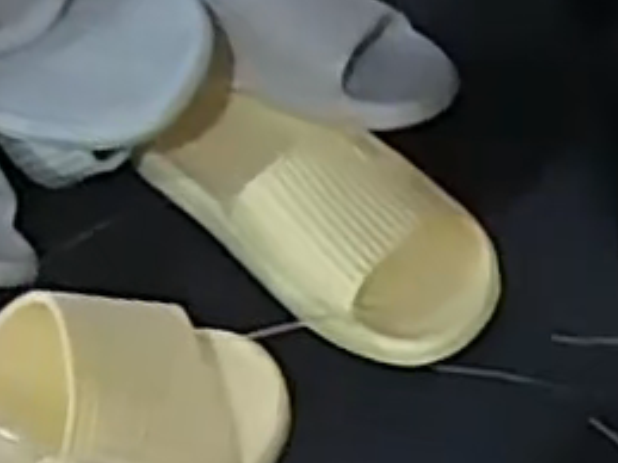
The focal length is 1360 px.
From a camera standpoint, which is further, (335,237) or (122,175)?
(122,175)

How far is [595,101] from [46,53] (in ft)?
1.059

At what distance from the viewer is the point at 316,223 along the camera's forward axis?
2.266 ft

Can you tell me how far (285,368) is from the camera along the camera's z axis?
0.661 meters

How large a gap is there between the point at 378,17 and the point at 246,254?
196 millimetres

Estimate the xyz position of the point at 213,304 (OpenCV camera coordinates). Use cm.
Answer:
(-4.8, 3.7, 69.4)

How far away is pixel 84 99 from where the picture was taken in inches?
27.65

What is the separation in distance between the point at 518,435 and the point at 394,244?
0.372 feet

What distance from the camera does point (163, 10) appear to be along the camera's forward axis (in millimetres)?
725

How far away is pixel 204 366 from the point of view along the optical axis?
0.651 meters

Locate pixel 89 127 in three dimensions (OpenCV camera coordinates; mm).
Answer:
(-110, -52, 684)

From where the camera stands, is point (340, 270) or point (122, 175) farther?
point (122, 175)

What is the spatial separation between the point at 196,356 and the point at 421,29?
294 millimetres

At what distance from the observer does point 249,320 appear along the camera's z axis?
69.7 centimetres

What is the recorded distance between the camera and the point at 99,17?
2.515 ft

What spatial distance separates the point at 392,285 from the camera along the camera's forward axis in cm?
68.0

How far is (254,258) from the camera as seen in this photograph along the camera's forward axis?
711 mm

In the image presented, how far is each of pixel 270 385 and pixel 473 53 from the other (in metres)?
0.280

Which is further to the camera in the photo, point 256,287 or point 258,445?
point 256,287

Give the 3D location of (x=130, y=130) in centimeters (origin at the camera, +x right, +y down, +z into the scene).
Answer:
(-8.8, -5.0, 67.3)

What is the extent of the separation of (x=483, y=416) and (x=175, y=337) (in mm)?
151
